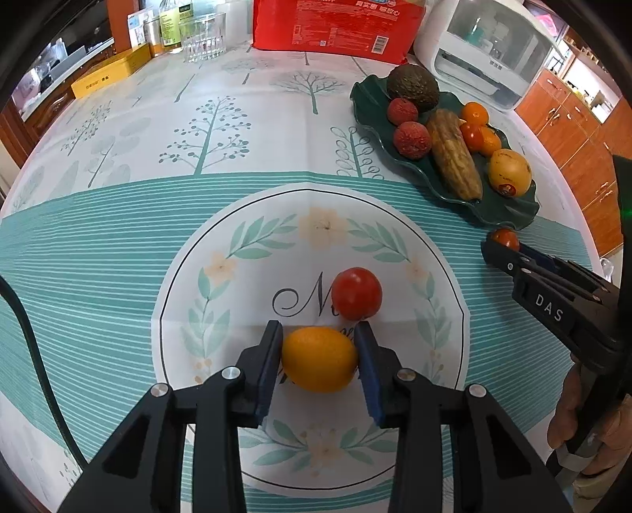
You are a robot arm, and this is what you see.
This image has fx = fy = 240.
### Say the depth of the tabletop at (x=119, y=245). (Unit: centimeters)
I'd estimate 13.2 centimeters.

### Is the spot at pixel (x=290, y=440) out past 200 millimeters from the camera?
No

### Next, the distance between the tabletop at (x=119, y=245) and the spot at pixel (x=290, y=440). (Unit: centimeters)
The distance is about 16.9 centimeters.

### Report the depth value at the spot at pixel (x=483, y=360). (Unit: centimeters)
I'd say 13.4 centimeters.

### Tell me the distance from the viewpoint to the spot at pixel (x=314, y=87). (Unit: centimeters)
23.0 centimeters from the camera.

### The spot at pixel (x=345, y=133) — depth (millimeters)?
Looks like 199 millimeters.

